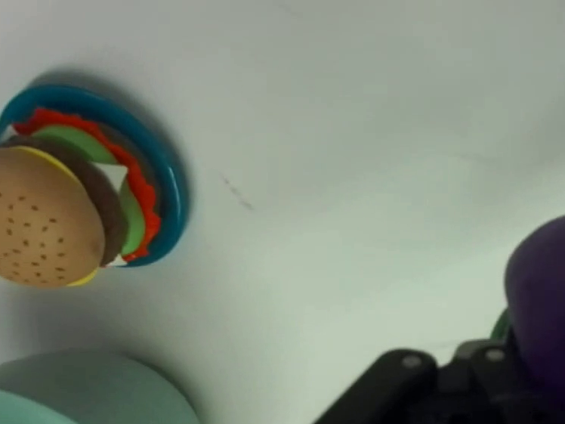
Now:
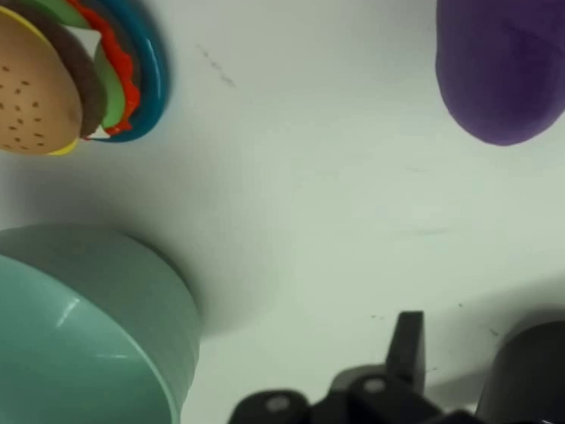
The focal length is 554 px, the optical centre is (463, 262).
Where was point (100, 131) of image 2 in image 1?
[119, 259]
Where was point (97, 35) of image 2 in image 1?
[124, 169]
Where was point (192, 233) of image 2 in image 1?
[202, 352]
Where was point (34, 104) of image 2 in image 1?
[59, 240]
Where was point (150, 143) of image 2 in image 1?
[164, 266]
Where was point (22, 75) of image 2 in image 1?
[50, 213]
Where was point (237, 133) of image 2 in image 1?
[254, 252]
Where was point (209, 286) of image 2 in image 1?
[217, 406]
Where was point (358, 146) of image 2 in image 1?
[375, 259]
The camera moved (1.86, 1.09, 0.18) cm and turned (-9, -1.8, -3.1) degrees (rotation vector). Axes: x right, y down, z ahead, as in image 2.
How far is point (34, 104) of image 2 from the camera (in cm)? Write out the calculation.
Match in image 1: (59, 240)
Lens distortion: small
Without the rotation = (59, 240) rotated by (9, 1.8, 3.1) degrees = (81, 132)
Parallax in x = 81 - 34 = 47 px
Pixels from centre = 81 - 463 = -382 px
Depth = (focal length * move right - pixels from centre * move ahead) / parallax = (554 * 1.86 - (-382) * 0.18) / 47 = (1030.44 - (-68.76)) / 47 = 1099.2 / 47 = 23.4 cm
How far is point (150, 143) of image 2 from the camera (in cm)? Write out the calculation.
Match in image 1: (164, 266)
Lens distortion: small
Without the rotation = (164, 266) rotated by (9, 1.8, 3.1) degrees = (185, 163)
Parallax in x = 185 - 150 = 35 px
Pixels from centre = 185 - 463 = -278 px
Depth = (focal length * move right - pixels from centre * move ahead) / parallax = (554 * 1.86 - (-278) * 0.18) / 35 = (1030.44 - (-50.04)) / 35 = 1080.48 / 35 = 30.9 cm
